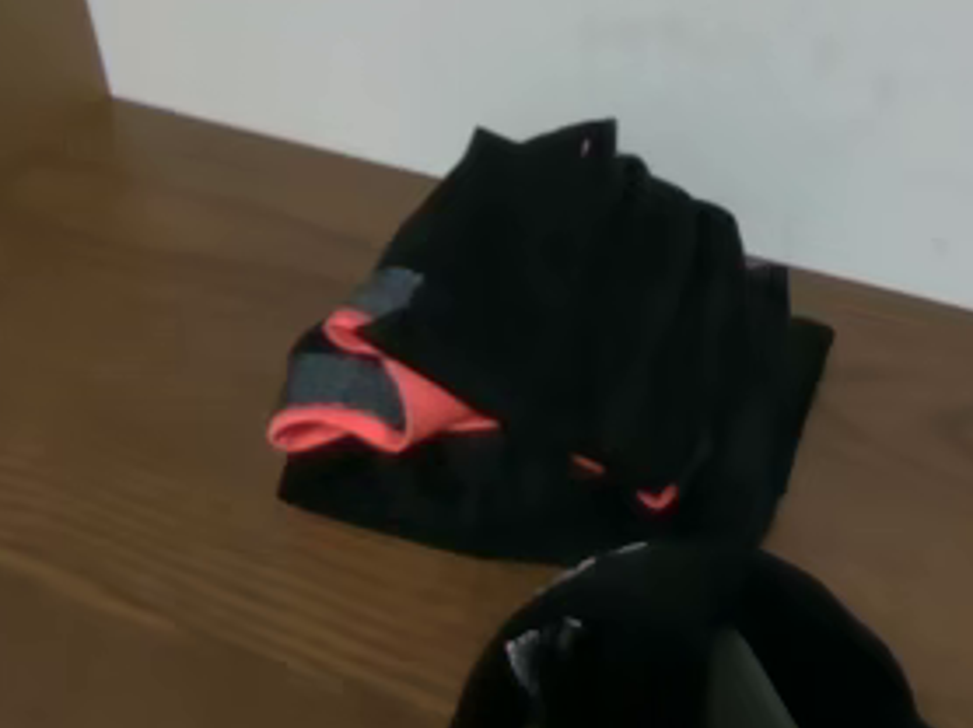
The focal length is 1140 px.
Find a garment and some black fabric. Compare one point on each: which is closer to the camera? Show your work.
Garment: pixel (547, 393), depth ≈ 49.1 cm
Black fabric: pixel (610, 673), depth ≈ 8.1 cm
Compare the depths: 8.1 < 49.1
Answer: black fabric
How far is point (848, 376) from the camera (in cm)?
64.9
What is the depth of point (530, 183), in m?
0.58
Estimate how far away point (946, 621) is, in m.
0.53
